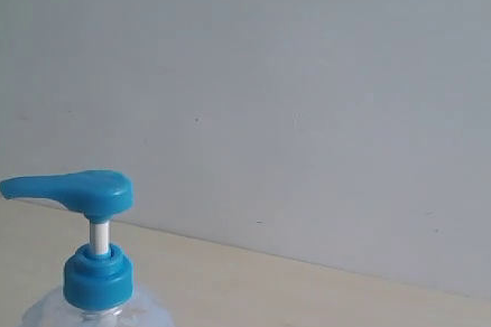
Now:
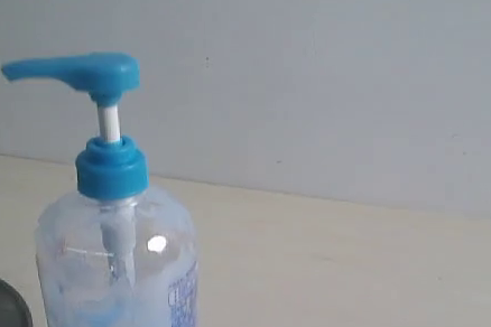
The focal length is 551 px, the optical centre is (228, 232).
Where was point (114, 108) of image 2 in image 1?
[106, 223]
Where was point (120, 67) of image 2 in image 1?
[114, 192]
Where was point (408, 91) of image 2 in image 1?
[389, 169]
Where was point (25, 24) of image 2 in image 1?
[20, 73]
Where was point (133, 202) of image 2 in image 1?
[117, 310]
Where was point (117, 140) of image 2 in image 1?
[105, 252]
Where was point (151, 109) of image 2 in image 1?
[139, 164]
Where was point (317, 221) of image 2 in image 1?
[295, 286]
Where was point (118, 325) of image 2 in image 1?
out of view
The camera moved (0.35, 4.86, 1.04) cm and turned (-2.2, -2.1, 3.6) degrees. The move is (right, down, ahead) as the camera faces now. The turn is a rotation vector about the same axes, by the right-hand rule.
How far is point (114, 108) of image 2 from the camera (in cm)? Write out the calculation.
Match in image 1: (106, 223)
Lens distortion: small
With the camera's turn undone = (106, 223) rotated by (2.2, 2.1, -3.6) degrees = (126, 209)
Disparity in y = 209 - 108 = 101 px
Pixels from centre = 209 - 232 = -23 px
Depth = (focal length × move down - pixels from centre × move ahead) / disparity = (551 × 4.86 - (-23) × 1.04) / 101 = (2677.86 - (-23.92)) / 101 = 2701.78 / 101 = 26.8 cm
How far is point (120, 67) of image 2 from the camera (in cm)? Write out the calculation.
Match in image 1: (114, 192)
Lens distortion: small
With the camera's turn undone = (114, 192) rotated by (2.2, 2.1, -3.6) degrees = (132, 178)
Disparity in y = 178 - 67 = 111 px
Pixels from centre = 178 - 232 = -54 px
Depth = (focal length × move down - pixels from centre × move ahead) / disparity = (551 × 4.86 - (-54) × 1.04) / 111 = (2677.86 - (-56.16)) / 111 = 2734.02 / 111 = 24.6 cm
